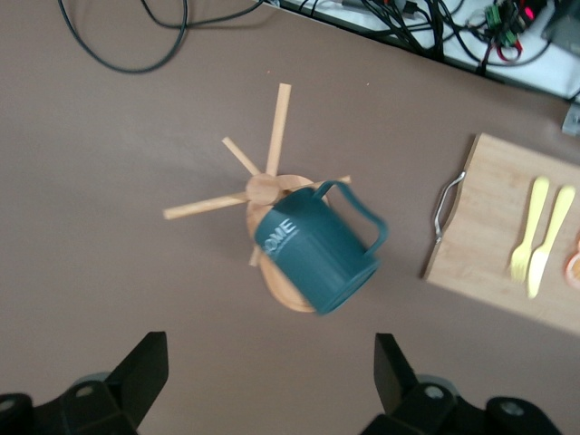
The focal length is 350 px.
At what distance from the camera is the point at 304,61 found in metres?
0.54

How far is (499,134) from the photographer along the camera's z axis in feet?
1.78

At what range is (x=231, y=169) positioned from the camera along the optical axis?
1.812 feet

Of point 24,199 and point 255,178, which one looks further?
point 24,199

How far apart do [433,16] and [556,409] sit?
649 mm

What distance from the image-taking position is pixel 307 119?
0.55m

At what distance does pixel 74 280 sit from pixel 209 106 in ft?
1.16

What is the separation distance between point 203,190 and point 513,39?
1.727ft

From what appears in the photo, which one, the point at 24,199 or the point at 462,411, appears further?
the point at 24,199

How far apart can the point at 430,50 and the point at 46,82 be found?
1.982 feet

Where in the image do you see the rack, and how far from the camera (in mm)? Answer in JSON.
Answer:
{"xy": [263, 188], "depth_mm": 262}

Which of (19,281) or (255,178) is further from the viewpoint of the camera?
(19,281)

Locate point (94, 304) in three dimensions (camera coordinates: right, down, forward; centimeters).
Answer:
(-31.9, 13.4, 56.1)

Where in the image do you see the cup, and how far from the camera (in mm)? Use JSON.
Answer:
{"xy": [314, 258], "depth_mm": 299}

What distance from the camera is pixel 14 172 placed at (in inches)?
21.82

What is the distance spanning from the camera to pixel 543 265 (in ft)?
1.74

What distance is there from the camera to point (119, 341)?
563 millimetres

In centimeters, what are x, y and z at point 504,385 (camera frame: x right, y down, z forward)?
(33.9, 26.3, 55.8)

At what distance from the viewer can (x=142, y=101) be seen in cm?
54.9
